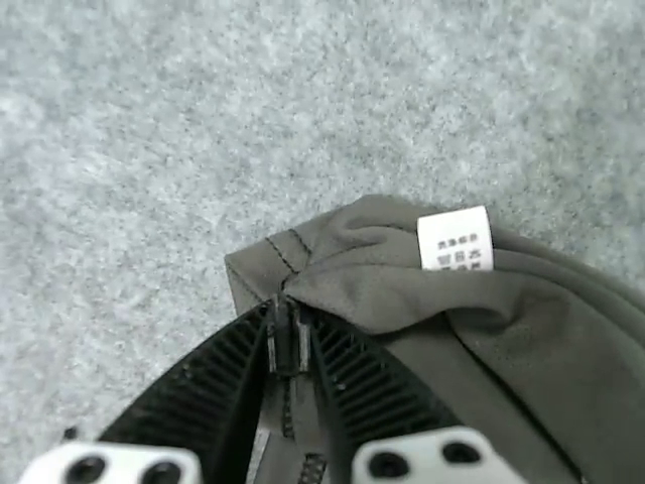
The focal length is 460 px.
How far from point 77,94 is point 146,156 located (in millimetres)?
26

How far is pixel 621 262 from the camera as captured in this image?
12.6cm

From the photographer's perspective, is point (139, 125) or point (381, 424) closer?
point (381, 424)

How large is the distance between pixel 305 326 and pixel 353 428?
3.8 cm

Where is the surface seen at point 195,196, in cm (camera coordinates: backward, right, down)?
(-12.9, -3.3, -1.1)

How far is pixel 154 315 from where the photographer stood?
131 mm

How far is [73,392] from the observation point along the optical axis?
13.2cm

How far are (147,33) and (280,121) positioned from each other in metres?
0.044

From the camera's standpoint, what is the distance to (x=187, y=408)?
0.087m

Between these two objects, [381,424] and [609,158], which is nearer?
[381,424]

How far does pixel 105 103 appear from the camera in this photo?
0.129 meters

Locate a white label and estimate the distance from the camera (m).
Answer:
[456, 239], 0.117 m

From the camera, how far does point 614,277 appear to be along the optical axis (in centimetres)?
12.5

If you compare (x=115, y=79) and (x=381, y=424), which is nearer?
(x=381, y=424)

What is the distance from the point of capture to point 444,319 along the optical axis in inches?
4.96

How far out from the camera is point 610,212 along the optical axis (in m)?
0.126

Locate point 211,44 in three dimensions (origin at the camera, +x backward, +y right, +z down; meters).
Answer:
(-0.128, -0.028, -0.053)
